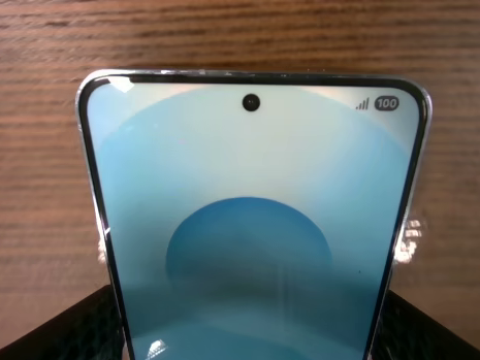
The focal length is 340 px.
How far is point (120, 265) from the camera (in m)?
0.09
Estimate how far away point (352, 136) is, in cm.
6.9
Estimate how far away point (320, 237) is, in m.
0.08
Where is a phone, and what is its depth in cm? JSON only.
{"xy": [254, 165], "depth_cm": 7.3}
